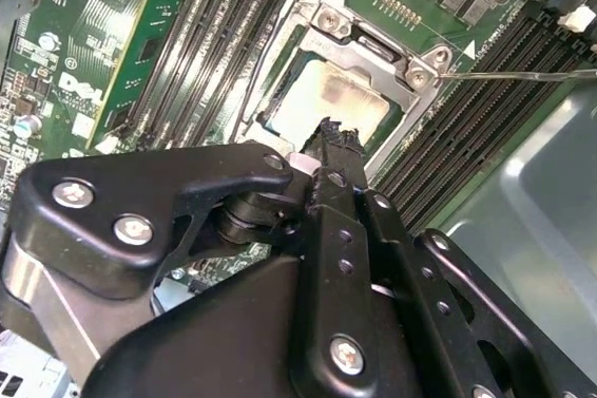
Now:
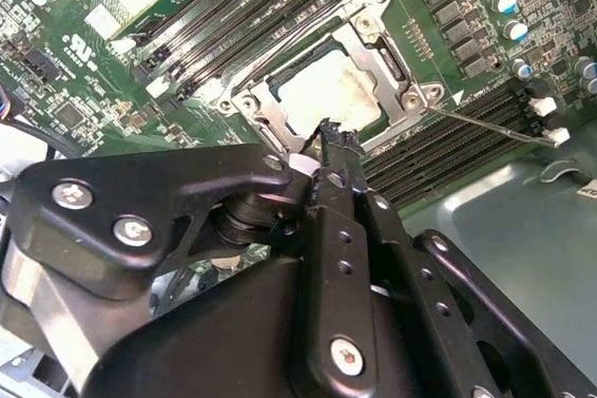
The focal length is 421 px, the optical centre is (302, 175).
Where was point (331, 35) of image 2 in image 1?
[299, 47]
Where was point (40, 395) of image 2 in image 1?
out of view
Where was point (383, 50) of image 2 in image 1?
[362, 38]
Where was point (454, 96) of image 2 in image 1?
[465, 51]
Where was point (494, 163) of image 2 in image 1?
[547, 103]
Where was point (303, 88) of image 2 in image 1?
[295, 112]
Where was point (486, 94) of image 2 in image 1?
[503, 33]
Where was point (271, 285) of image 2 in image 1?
on the gripper
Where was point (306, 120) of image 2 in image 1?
hidden
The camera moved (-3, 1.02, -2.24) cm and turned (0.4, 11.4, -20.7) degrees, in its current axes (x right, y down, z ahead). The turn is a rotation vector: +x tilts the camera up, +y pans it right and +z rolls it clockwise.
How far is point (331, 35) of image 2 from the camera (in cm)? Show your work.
Match in image 1: (299, 47)
Lens distortion: small
Corrected for the turn = (299, 47) rotated by (-0.4, -11.4, 20.7) degrees = (262, 41)
Disparity in x = 262 - 331 = -69 px
Pixels from centre = 262 - 302 = -40 px
Depth = (focal length × move right - pixels from centre × move ahead) / disparity = (421 × (-3) - (-40) × (-2.24)) / (-69) = (-1263 - 89.6) / (-69) = -1352.6 / (-69) = 19.6 cm
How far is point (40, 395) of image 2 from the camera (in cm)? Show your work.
Match in image 1: out of view, so can't triangulate
Depth by eye ≈ 22.6 cm
